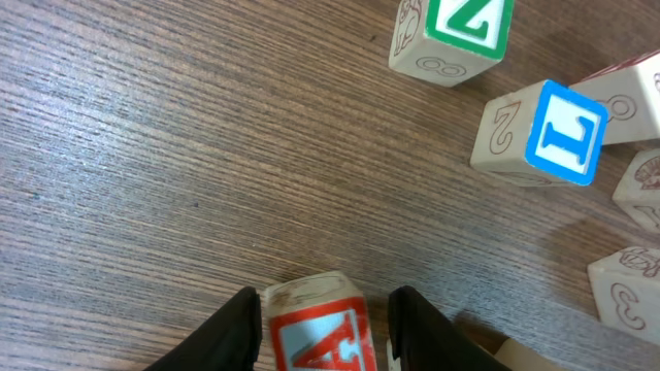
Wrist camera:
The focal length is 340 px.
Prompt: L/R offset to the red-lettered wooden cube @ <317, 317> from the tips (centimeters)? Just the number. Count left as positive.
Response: 0.3

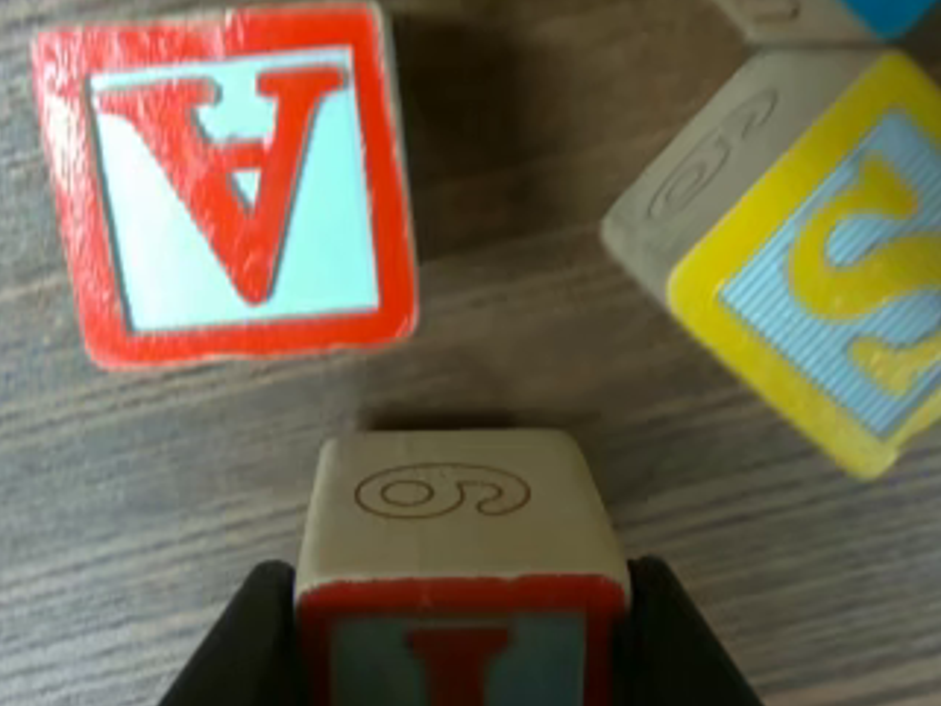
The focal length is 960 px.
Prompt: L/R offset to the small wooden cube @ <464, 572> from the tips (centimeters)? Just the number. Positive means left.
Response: -0.1

